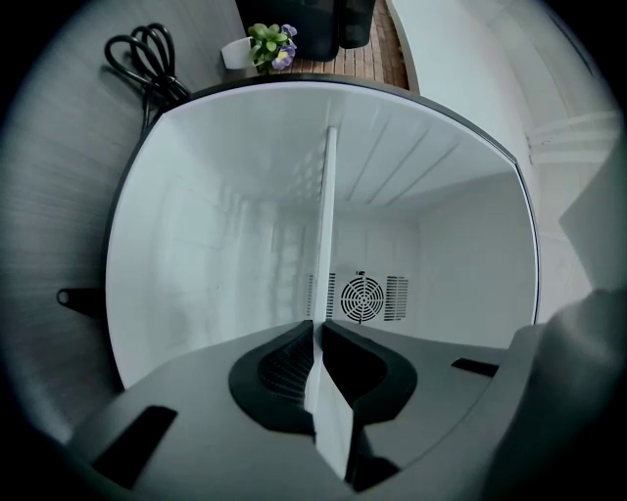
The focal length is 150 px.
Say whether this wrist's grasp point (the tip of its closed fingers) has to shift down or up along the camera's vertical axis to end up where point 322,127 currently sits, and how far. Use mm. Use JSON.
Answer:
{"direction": "up", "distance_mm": 165}

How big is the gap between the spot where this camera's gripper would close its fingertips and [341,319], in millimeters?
163

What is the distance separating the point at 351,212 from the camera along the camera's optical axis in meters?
0.27

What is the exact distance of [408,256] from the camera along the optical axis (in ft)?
0.88

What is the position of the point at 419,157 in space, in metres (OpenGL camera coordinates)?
(0.116, 0.102, -0.127)

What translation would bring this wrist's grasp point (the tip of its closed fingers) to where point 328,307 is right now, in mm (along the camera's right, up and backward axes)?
(17, -51, -143)

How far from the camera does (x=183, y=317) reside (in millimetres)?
141

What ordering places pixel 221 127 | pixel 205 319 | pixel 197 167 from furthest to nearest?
pixel 205 319, pixel 197 167, pixel 221 127

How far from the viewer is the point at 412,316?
0.25 meters

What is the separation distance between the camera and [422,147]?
0.11m

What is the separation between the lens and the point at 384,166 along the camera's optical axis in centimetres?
15.5

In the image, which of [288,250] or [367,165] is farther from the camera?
[288,250]

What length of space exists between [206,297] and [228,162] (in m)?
0.19

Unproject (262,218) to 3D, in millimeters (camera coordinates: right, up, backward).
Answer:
(-99, 58, -266)

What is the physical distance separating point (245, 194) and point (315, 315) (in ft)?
0.77

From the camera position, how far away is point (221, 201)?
0.21 metres

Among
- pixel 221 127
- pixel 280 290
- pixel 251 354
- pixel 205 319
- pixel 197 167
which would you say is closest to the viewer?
pixel 251 354

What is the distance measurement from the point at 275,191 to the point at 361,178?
13.6cm

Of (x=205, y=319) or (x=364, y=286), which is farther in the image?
(x=364, y=286)

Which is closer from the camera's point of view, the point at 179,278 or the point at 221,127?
the point at 221,127

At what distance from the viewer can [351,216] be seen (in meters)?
0.28

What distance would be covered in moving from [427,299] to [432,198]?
18.5 centimetres

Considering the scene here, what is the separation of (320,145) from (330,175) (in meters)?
0.05

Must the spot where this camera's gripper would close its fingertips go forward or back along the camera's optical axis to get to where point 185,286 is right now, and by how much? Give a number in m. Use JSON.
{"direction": "forward", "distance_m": 0.035}

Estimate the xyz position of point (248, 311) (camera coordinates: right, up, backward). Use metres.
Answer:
(-0.121, -0.114, -0.245)

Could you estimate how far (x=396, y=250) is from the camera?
0.889 ft

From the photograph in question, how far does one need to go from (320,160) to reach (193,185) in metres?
0.16
